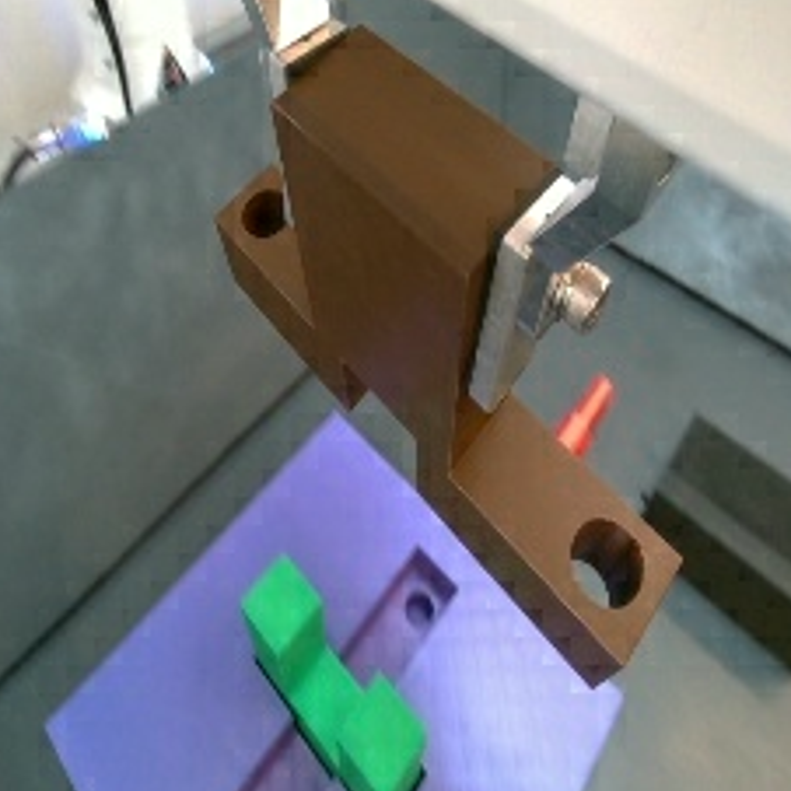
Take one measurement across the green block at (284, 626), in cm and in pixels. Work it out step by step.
True size: about 4.7 cm
Edge pixels: (251, 593), (316, 657)
Size in pixels = sqrt((316 - 251)^2 + (657 - 593)^2) = 91 px
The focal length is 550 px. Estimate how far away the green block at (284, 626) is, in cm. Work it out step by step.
Depth = focal length * true size / size in pixels = 550 * 4.7 / 91 = 28.4 cm
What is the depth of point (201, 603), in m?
0.336
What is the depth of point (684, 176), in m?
0.550
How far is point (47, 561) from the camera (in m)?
0.378
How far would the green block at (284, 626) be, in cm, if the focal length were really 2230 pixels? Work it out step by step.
Depth = focal length * true size / size in pixels = 2230 * 4.7 / 91 = 115.2 cm
